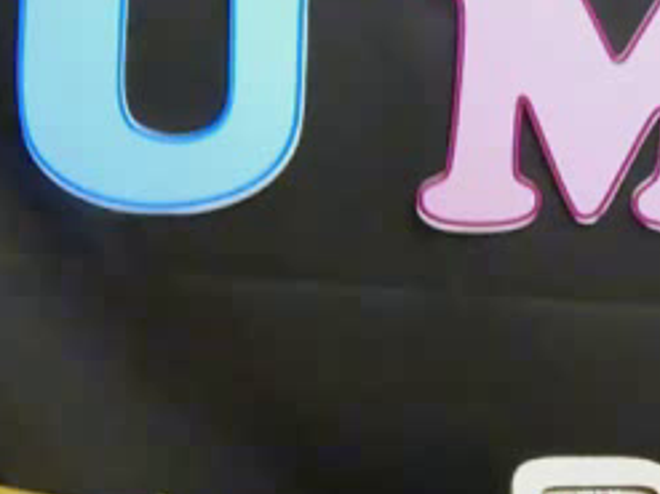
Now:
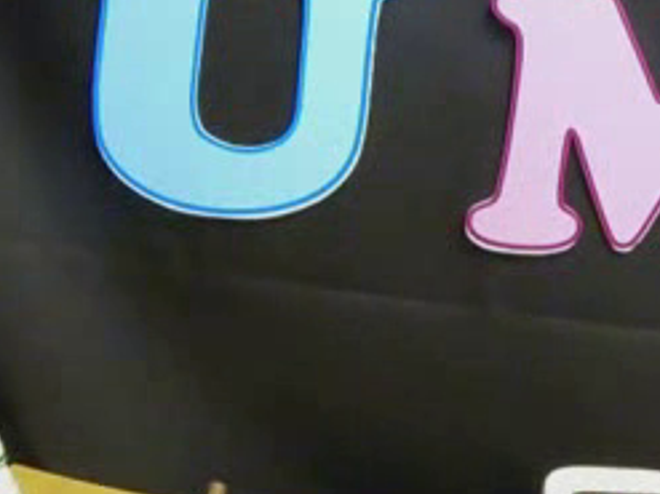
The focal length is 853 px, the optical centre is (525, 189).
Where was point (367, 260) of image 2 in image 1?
[315, 248]
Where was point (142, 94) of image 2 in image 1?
[69, 88]
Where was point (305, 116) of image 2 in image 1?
[240, 99]
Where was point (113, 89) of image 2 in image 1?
[39, 84]
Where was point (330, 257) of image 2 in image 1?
[276, 247]
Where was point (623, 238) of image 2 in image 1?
[587, 209]
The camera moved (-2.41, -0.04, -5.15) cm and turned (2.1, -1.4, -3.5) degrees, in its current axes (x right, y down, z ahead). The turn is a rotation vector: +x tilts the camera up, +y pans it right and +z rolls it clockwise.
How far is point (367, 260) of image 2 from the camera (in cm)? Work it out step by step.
Match in image 1: (315, 248)
Lens distortion: too large to triangulate
Depth ≈ 82.3 cm
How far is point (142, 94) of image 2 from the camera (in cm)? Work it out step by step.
Match in image 1: (69, 88)
Lens distortion: too large to triangulate
Depth ≈ 79.6 cm
